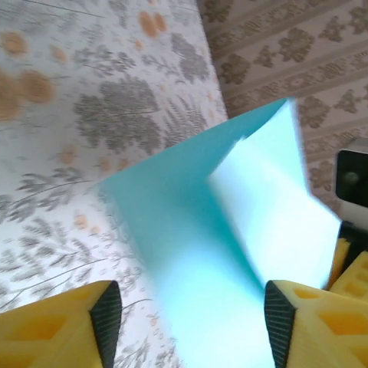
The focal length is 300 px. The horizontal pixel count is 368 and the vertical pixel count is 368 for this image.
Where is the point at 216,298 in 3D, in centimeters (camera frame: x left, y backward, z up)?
(-1.2, -11.4, -4.4)

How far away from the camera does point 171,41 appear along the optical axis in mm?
495

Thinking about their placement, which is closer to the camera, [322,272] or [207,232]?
[207,232]

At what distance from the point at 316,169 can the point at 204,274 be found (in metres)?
0.613

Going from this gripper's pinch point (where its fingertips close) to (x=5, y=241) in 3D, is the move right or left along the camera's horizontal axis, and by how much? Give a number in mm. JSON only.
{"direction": "left", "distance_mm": 139}

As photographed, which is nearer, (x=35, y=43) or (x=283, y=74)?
(x=35, y=43)

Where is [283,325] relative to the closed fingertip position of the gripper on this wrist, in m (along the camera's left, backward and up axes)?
(-0.023, 0.017, -0.002)

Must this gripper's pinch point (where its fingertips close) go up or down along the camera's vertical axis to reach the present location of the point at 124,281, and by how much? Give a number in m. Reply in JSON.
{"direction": "down", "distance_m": 0.070}

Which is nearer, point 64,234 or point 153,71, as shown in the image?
point 64,234

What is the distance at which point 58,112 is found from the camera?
286mm

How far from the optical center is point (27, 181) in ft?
0.815

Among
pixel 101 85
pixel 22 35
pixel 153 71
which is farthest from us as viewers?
pixel 153 71

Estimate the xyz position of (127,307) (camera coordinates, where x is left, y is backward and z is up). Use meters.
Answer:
(0.060, -0.315, -0.131)

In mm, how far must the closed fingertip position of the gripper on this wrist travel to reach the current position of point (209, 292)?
20

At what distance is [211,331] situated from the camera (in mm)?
115

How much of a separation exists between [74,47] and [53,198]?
16.6cm

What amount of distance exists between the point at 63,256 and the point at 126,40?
28.8 centimetres

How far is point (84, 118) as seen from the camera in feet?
1.020

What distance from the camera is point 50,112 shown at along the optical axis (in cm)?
27.8

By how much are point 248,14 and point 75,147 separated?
0.532 meters

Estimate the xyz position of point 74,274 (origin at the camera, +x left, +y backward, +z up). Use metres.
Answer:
(0.099, -0.271, -0.082)

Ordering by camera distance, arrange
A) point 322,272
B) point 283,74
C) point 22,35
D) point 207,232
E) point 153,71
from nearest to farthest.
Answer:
point 207,232
point 322,272
point 22,35
point 153,71
point 283,74

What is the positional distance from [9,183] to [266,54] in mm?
583

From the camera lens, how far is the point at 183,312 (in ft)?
0.350

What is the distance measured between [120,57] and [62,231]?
0.233m

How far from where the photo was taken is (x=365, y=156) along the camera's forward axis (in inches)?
7.41

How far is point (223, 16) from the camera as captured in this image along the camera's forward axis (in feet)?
2.172
